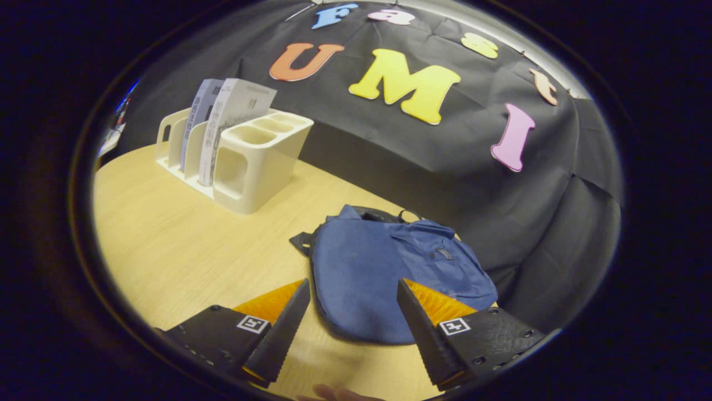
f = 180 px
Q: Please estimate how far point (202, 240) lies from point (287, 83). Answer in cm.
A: 75.0
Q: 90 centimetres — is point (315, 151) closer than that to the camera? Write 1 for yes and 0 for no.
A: 1
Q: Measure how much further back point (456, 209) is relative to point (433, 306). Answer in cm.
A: 52.7
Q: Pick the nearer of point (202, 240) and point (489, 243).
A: point (202, 240)
